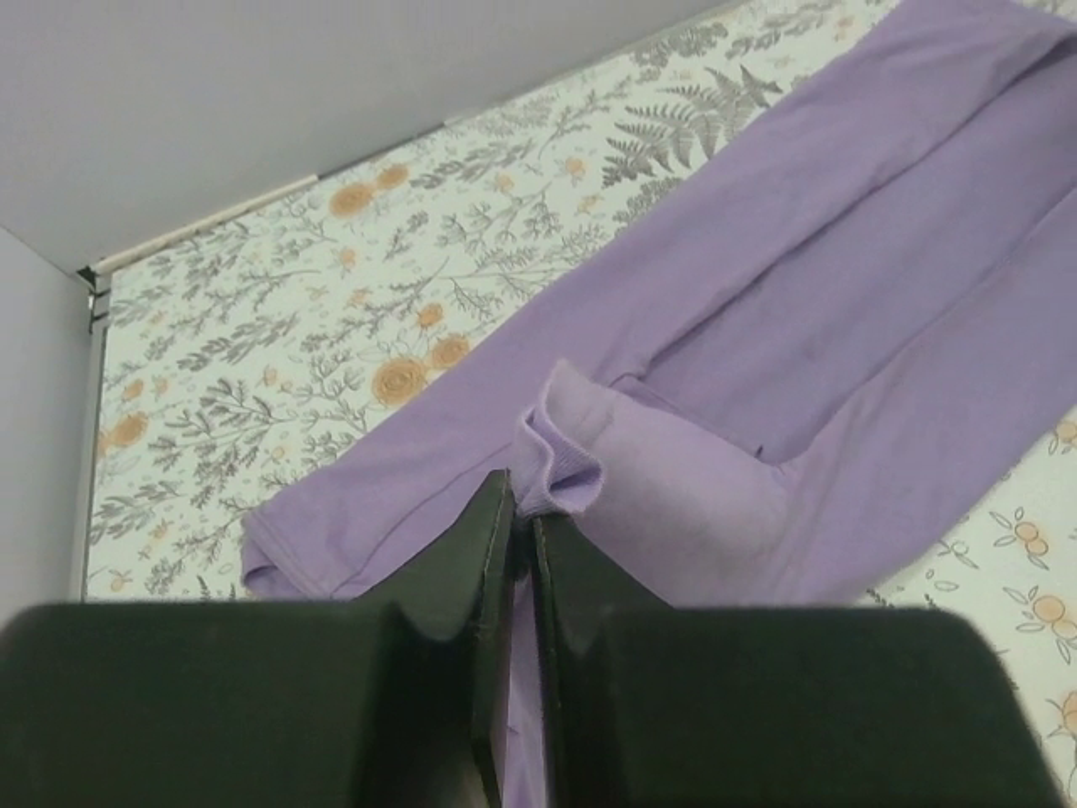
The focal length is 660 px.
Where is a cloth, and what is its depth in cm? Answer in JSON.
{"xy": [801, 298], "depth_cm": 40.1}
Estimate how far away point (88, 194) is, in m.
0.570
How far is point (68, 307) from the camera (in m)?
0.600
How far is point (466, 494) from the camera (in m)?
0.396
